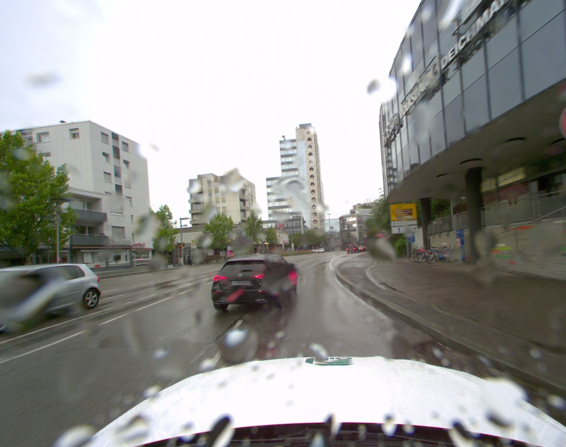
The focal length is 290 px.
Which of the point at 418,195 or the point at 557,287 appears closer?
the point at 557,287

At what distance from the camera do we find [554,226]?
9.65m

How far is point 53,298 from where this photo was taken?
8.52 metres

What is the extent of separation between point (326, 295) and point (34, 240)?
979 inches

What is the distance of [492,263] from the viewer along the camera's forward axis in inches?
448

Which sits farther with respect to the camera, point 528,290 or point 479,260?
point 479,260

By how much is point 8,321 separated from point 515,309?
11.1 meters

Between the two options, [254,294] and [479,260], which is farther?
[479,260]

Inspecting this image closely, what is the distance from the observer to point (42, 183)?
25678 mm

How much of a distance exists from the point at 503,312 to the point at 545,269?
4635 mm

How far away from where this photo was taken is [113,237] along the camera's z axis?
3826 centimetres

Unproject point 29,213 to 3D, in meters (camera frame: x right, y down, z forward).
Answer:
(-16.97, -0.49, 22.58)

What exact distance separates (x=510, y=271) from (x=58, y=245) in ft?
95.1

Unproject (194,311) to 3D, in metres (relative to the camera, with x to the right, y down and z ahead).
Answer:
(-2.09, 2.13, 7.19)

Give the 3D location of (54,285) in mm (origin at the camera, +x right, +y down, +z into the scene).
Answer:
(-6103, 1713, 8706)

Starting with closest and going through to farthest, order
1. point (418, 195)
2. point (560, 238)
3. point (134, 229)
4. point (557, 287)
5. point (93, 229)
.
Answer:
point (557, 287)
point (560, 238)
point (418, 195)
point (93, 229)
point (134, 229)

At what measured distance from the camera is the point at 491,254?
1282cm

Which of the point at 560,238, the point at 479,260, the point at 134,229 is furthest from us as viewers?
the point at 134,229

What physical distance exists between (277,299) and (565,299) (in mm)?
6097

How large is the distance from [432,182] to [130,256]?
37690mm

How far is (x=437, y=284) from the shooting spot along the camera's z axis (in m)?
8.23

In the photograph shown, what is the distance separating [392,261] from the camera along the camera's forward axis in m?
21.5

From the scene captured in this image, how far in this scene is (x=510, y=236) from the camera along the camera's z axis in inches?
459
